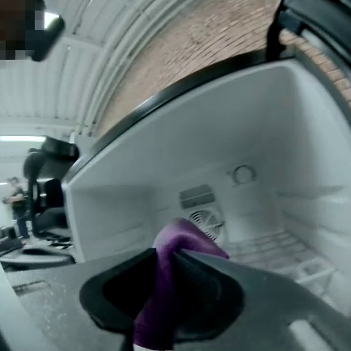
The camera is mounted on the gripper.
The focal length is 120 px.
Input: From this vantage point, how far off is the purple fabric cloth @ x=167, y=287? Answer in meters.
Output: 0.087
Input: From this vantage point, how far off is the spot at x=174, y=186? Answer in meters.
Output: 0.323
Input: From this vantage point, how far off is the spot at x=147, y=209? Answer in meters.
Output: 0.353
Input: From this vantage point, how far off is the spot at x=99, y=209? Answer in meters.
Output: 0.236
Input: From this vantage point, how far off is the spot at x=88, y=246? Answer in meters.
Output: 0.183
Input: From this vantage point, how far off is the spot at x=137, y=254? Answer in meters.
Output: 0.086
